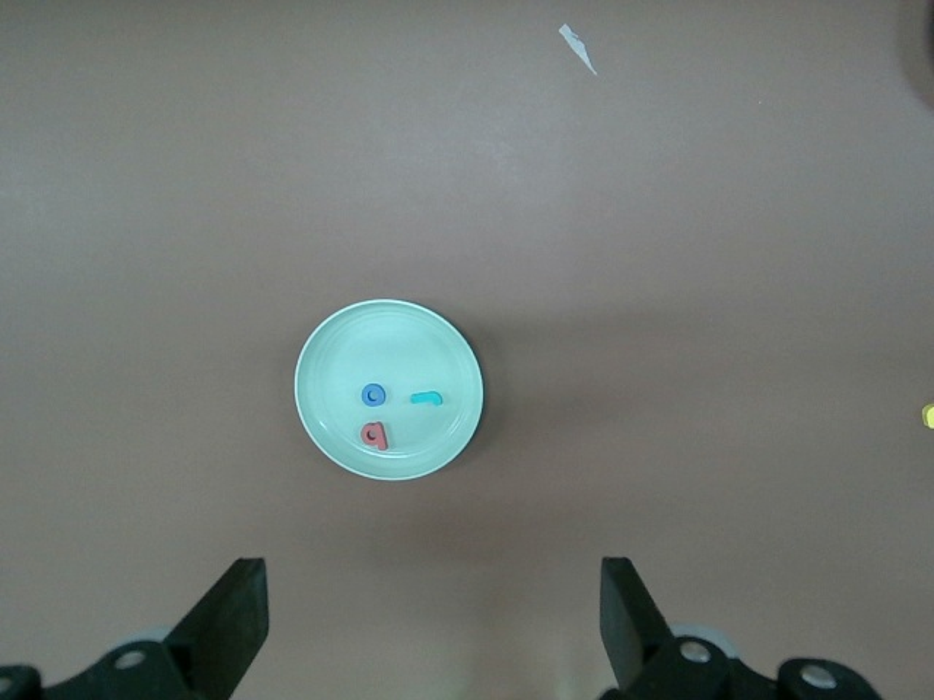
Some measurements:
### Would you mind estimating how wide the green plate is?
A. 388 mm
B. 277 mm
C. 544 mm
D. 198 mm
D

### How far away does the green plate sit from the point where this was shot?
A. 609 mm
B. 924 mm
A

